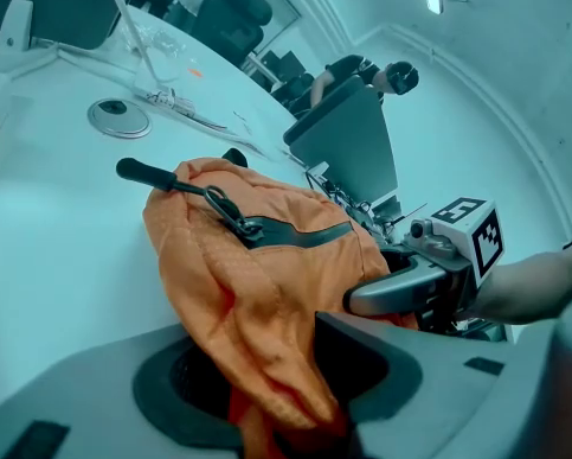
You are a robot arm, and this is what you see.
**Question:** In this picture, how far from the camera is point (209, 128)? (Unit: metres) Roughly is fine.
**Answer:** 0.22 meters from the camera.

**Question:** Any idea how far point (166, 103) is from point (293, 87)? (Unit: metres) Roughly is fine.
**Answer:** Best guess: 2.76 meters.

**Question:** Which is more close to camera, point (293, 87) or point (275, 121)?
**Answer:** It looks like point (275, 121) is nearer.

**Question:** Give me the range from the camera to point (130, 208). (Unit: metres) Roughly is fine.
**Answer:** 0.10 meters, roughly.

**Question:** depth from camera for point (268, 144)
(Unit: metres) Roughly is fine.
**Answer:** It's roughly 0.36 meters from the lens.

